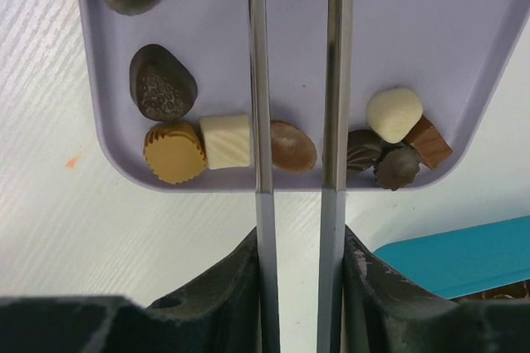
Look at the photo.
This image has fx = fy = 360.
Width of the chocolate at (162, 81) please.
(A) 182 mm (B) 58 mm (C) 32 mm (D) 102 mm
(C) 32 mm

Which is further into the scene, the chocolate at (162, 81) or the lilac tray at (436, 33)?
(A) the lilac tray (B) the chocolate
(A) the lilac tray

